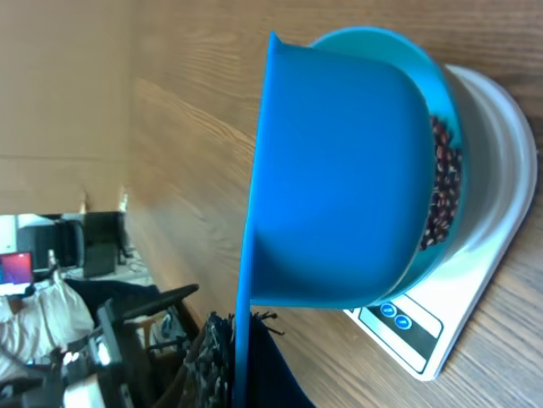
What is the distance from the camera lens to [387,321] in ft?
1.008

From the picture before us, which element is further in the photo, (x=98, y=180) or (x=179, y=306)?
(x=98, y=180)

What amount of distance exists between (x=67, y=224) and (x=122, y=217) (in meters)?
2.968

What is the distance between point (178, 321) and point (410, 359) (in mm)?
451

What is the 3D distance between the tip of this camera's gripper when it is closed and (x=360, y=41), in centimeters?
19.0

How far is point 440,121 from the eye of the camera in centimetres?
17.7

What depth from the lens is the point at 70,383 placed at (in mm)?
249

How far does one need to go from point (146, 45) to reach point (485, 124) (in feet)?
2.584

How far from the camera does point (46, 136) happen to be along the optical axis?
32.78 inches

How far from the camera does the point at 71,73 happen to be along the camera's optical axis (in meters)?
0.817

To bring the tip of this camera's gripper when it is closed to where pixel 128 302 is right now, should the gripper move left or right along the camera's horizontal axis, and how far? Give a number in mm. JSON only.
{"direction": "left", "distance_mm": 122}

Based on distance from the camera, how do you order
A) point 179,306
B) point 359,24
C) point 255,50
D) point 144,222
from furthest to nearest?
point 144,222
point 179,306
point 255,50
point 359,24

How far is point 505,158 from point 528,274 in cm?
8.2

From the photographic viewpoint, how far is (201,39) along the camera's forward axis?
1.925 ft

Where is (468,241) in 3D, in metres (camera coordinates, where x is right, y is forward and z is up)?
(0.118, 0.229, -0.023)

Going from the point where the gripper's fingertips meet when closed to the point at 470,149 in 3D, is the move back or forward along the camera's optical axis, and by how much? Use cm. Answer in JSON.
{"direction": "forward", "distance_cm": 8.3}

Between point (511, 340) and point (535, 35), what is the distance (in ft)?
0.634

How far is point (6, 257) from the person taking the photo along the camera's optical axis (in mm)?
2951

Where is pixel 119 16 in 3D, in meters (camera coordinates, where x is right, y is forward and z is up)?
(-0.357, 0.829, 0.440)

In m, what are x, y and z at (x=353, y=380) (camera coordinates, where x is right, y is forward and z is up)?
(0.079, 0.362, -0.171)

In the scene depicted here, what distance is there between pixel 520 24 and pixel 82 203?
37.85 inches

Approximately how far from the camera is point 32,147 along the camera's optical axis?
0.824 metres

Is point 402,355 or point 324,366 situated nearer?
point 402,355

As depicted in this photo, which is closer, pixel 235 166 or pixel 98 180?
pixel 235 166

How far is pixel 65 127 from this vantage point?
84.8 centimetres

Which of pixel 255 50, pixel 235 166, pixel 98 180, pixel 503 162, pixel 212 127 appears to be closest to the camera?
pixel 503 162

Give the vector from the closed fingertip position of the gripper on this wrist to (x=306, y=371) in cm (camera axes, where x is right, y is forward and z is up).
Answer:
(4.6, 32.3, -15.4)
